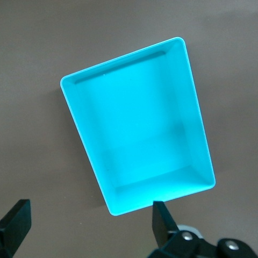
[request] From the tips of the fingers, how far forward along the approach axis is the turquoise bin @ [94, 156]? Answer in a sentence.
[reply] Ignoring sideways offset, the turquoise bin @ [94, 156] is ahead of the fingertips along the gripper's pointing direction by 0.308 metres.
